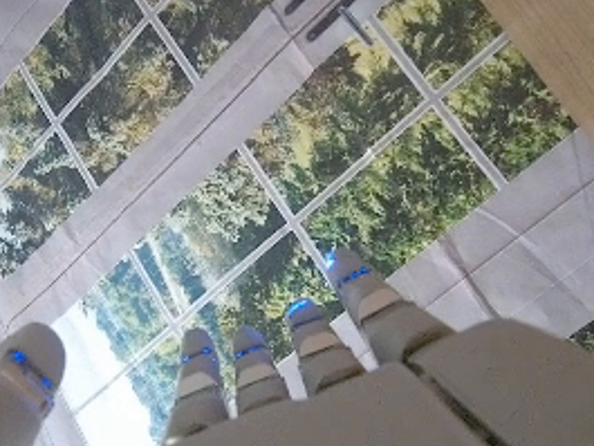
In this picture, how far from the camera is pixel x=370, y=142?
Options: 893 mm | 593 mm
593 mm

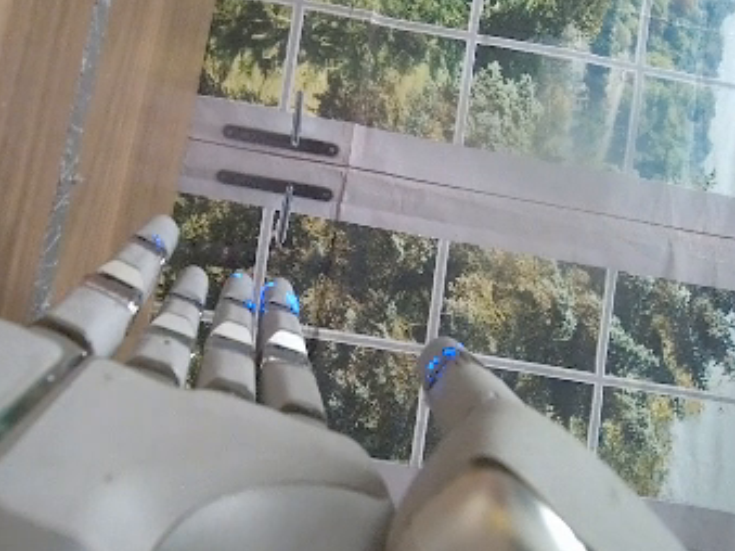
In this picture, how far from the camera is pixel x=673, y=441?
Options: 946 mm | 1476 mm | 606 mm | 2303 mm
606 mm

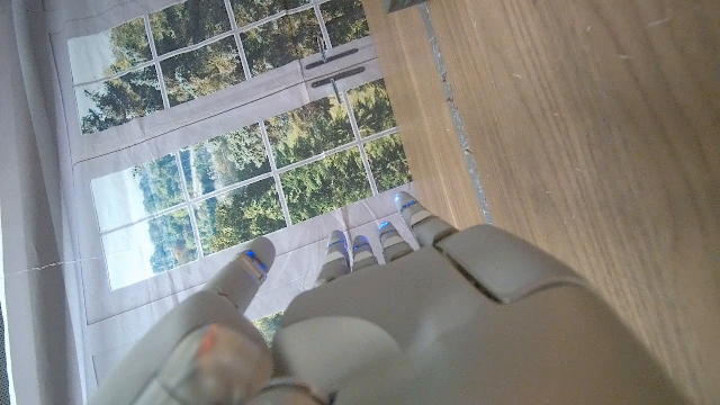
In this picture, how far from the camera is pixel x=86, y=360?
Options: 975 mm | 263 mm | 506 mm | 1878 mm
506 mm

